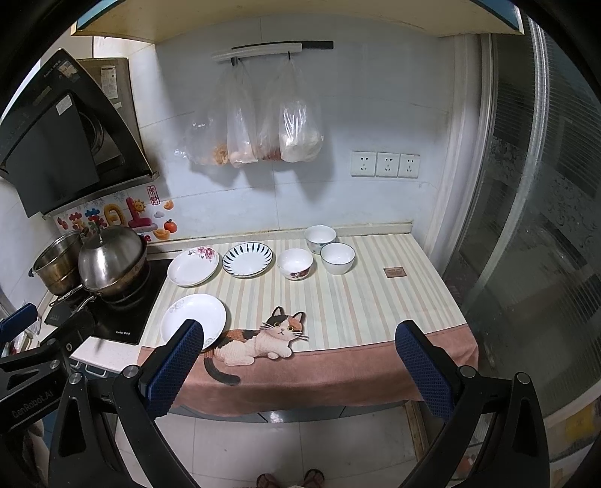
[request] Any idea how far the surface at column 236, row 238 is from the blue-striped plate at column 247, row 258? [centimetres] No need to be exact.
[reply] 12 centimeters
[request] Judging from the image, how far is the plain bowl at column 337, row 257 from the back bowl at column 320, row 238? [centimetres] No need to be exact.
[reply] 11 centimeters
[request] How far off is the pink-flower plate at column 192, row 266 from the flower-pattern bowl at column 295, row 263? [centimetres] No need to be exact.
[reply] 39 centimeters
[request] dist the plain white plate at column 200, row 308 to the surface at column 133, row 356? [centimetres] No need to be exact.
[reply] 27 centimeters
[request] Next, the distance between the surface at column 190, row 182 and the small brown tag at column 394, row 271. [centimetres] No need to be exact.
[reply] 78 centimeters
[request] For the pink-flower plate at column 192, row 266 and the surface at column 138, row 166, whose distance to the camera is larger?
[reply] the pink-flower plate at column 192, row 266
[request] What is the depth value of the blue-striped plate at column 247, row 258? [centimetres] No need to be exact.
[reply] 83 centimeters
